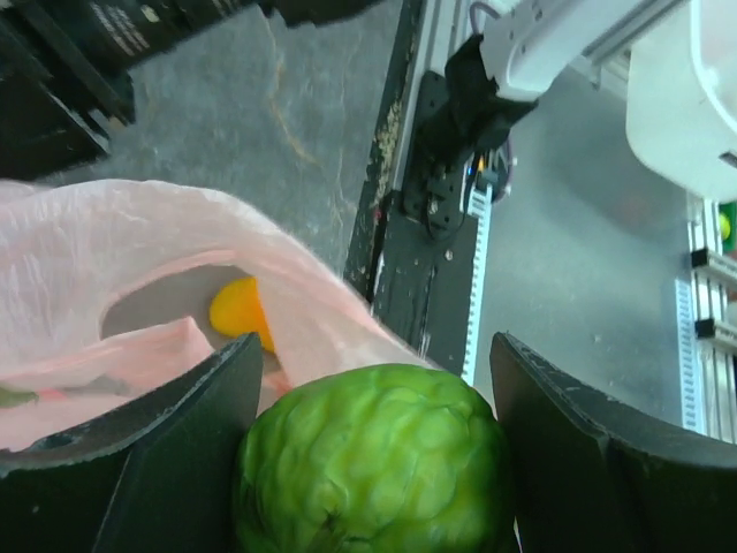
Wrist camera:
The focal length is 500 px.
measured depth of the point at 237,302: 15.9 in
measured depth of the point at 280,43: 20.8 in
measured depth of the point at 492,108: 17.6 in
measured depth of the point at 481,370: 20.6 in
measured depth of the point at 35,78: 10.5 in
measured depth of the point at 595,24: 14.7 in
